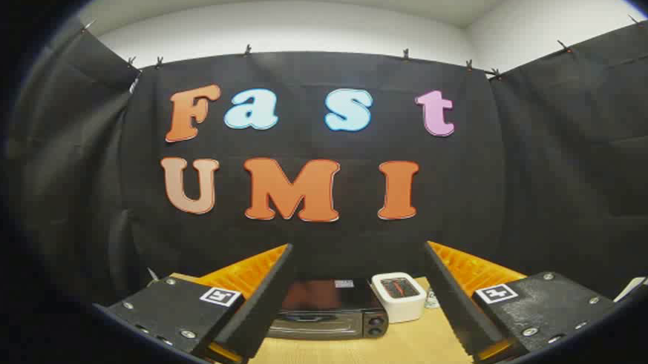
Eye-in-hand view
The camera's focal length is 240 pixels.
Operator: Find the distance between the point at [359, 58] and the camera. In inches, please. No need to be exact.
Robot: 37 in.
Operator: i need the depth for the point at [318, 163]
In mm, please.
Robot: 927 mm.
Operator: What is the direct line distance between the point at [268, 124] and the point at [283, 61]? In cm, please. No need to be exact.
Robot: 34 cm.
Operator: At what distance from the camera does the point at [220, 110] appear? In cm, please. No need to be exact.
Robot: 91 cm.
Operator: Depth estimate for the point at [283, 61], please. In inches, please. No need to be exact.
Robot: 36 in.
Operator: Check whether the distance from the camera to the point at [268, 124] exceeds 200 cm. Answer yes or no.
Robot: No.
